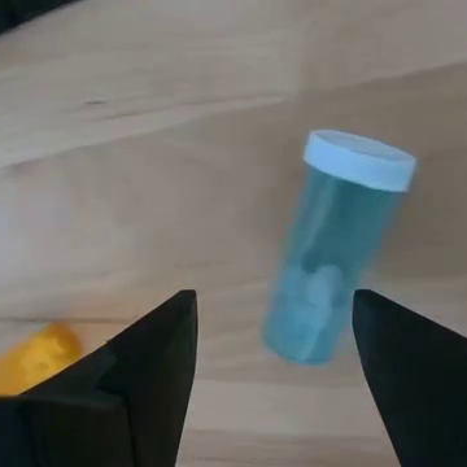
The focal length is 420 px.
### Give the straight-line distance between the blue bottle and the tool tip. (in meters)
0.041 m

